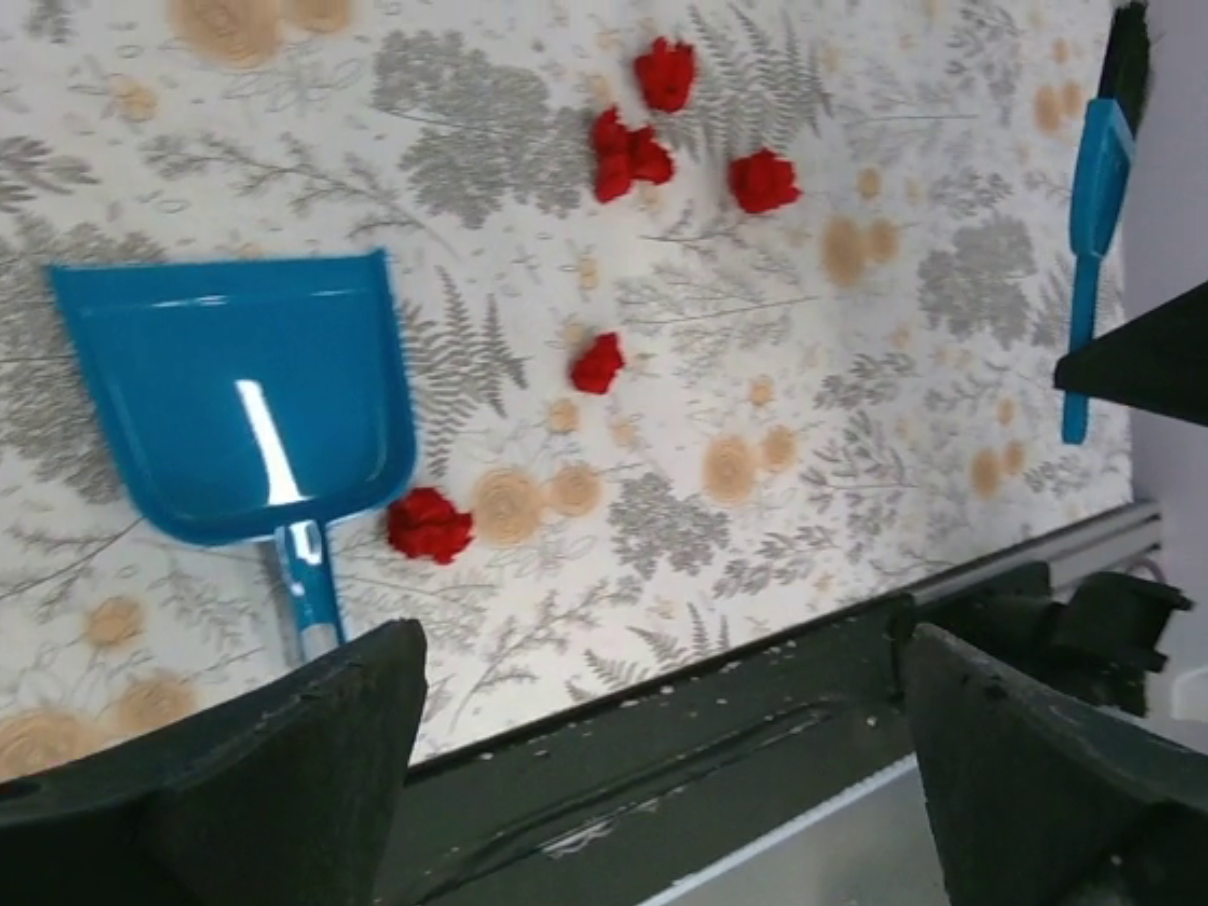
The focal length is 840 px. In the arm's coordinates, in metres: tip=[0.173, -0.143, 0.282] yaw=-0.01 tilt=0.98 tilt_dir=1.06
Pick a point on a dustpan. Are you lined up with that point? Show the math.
Dustpan: at (236, 400)
Going straight down, the gripper lands at: (309, 542)
Gap right in the image ≈ -0.026 m
Gap up in the image ≈ 0.059 m
Image right, in the arm's axes = (cos(yaw), sin(yaw)) = (cos(-0.01), sin(-0.01)) = (1.000, -0.010)
Image up, in the arm's axes = (-sin(yaw), cos(yaw)) = (0.010, 1.000)
Move = gap right × image right + gap up × image up = -0.026 × (1.000, -0.010) + 0.059 × (0.010, 1.000) = (-0.025, 0.059) m
Goal = tip + move = (0.173, -0.143) + (-0.025, 0.059) = (0.148, -0.084) m
Distance to move = √((-0.025)² + 0.059²) = 0.064 m
Lined up (within 0.02 m)? 0.064 ≥ 0.02, so no
